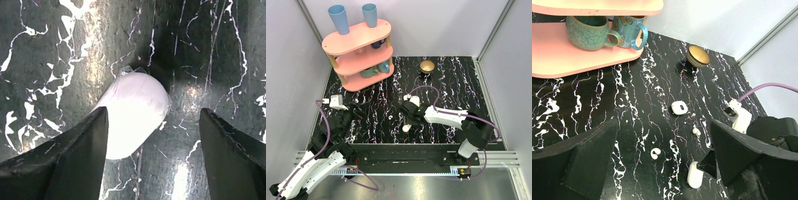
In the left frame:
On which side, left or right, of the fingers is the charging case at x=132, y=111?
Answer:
left
